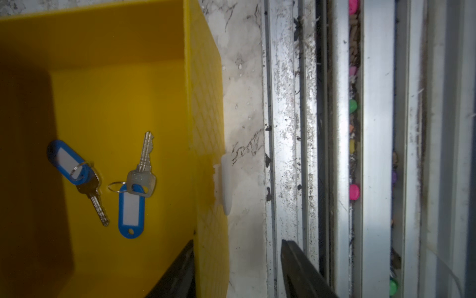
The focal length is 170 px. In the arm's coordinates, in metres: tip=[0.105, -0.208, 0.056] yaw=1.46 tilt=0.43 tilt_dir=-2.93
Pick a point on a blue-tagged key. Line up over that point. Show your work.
Blue-tagged key: pixel (140, 178)
Going straight down, the gripper lands at: (248, 210)
Error right in the picture: about -0.095 m
Error up in the picture: about 0.025 m
Picture right, in the arm's axes = (cos(yaw), sin(yaw)) = (cos(1.46), sin(1.46)) = (0.111, 0.994)
Picture up, in the arm's axes = (-sin(yaw), cos(yaw)) = (-0.994, 0.111)
Move = error right * picture right + error up * picture up = -0.095 * (0.111, 0.994) + 0.025 * (-0.994, 0.111) = (-0.035, -0.092) m
New position = tip + move = (0.105, -0.208) + (-0.035, -0.092) = (0.070, -0.300) m
Length of the move = sqrt((-0.035)^2 + (-0.092)^2) = 0.098 m
Lined up to begin with (within 0.02 m)? 0.098 >= 0.02, so no
